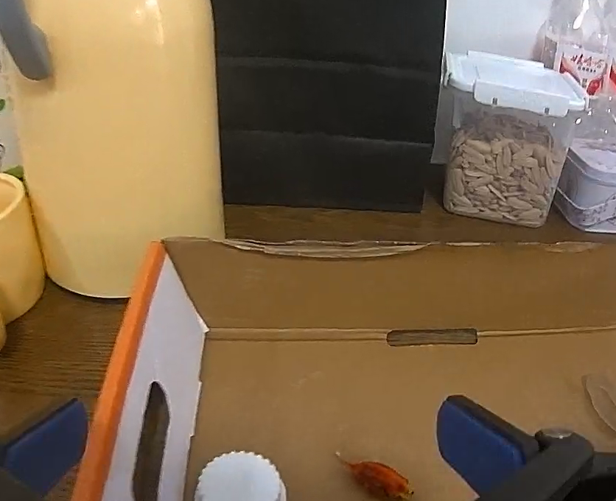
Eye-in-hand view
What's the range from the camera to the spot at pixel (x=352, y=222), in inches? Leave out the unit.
18.1

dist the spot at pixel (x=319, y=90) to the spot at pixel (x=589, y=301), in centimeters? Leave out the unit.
25.8

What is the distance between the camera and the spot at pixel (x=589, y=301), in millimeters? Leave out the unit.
330

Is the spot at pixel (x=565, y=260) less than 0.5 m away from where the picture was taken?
Yes.

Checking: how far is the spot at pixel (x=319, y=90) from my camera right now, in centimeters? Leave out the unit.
42.7

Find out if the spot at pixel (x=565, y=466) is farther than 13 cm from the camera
No.

